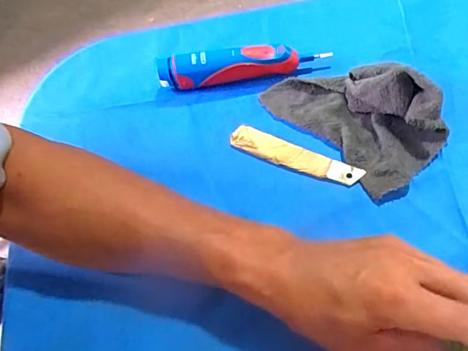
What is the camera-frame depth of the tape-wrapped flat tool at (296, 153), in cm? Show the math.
Opposite edges: (231, 133), (358, 181)
Physical size parallel to the image plane ~ 11.9 cm
Size in the image = sqrt((358 - 231)**2 + (181 - 133)**2) = 136 px
Focal length ~ 430 px
Depth = focal length * physical size / size in the image = 430 * 11.9 / 136 = 37.6 cm
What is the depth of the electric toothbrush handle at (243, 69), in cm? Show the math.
Opposite edges: (158, 75), (333, 53)
Physical size parallel to the image plane ~ 16.6 cm
Size in the image = sqrt((333 - 158)**2 + (75 - 53)**2) = 176 px
Depth = focal length * physical size / size in the image = 430 * 16.6 / 176 = 40.6 cm
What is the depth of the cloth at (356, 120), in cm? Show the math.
Opposite edges: (279, 81), (405, 188)
Physical size parallel to the image plane ~ 14.3 cm
Size in the image = sqrt((405 - 279)**2 + (188 - 81)**2) = 165 px
Depth = focal length * physical size / size in the image = 430 * 14.3 / 165 = 37.3 cm
